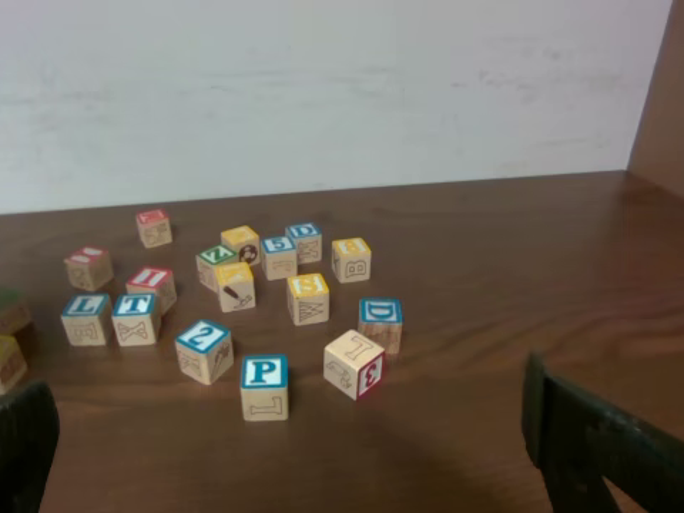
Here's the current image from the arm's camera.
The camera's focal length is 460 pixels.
How far away from the viewer does the red-faced cube at (x=153, y=280) sit, in m? Answer in a sentence. Along the camera's viewing axis, the red-faced cube at (x=153, y=280) is 0.397 metres out.
How wide is the pale wooden cube at (x=355, y=355) where the fingers would close on it, in m? Answer in a sentence. The physical width of the pale wooden cube at (x=355, y=355) comes out to 0.042 metres.
